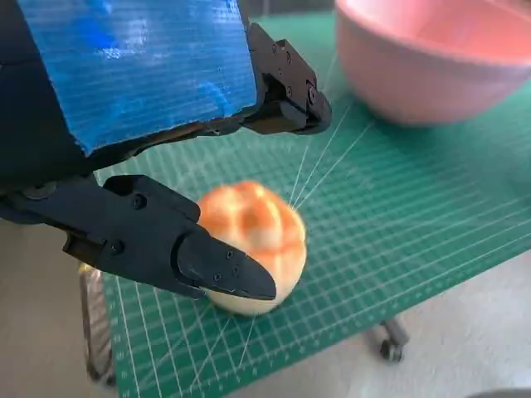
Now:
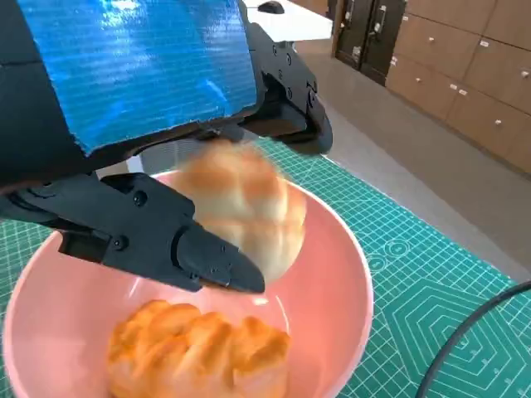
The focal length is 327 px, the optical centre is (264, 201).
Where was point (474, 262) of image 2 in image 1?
out of view
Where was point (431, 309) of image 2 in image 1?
out of view
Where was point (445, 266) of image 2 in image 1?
out of view
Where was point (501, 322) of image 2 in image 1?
out of view
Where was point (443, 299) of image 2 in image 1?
out of view
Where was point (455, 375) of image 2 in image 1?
out of view
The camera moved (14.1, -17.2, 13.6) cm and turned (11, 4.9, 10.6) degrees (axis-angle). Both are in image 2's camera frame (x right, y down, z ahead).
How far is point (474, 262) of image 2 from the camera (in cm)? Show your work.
In image 1: out of view, so can't triangulate
Depth: about 32.1 cm
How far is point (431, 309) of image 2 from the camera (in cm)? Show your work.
In image 1: out of view, so can't triangulate
Depth: about 27.8 cm
